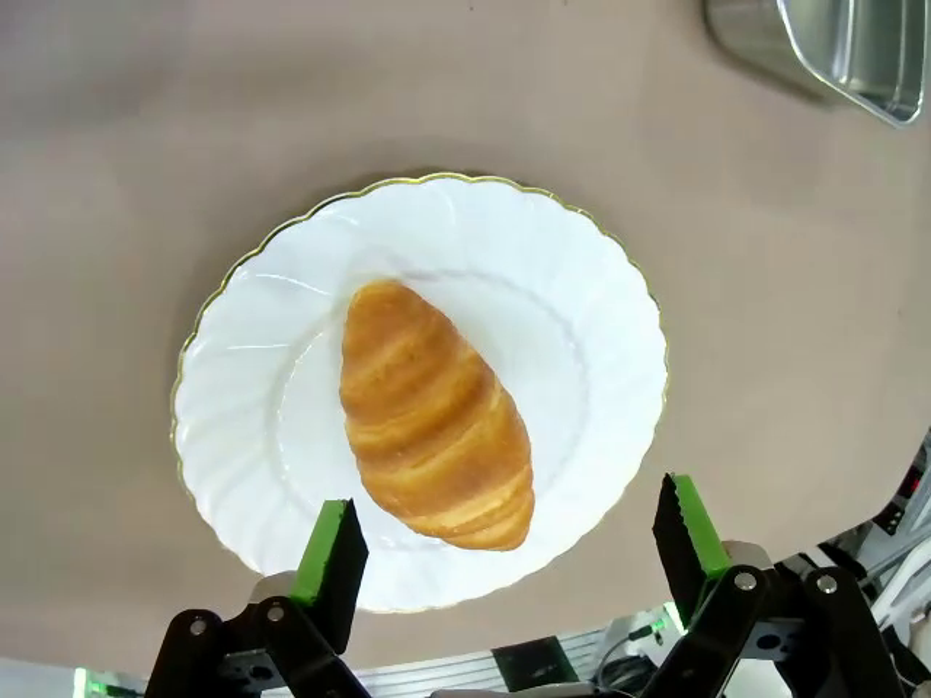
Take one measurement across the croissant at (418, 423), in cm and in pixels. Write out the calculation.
Actual span ≈ 6.5 cm
Endpoints: (351, 446), (509, 393)
Span in the image = √((509 − 351)² + (446 − 393)²) = 167 px
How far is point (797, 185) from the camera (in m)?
0.23
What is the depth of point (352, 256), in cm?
18.0
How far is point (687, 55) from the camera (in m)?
0.19
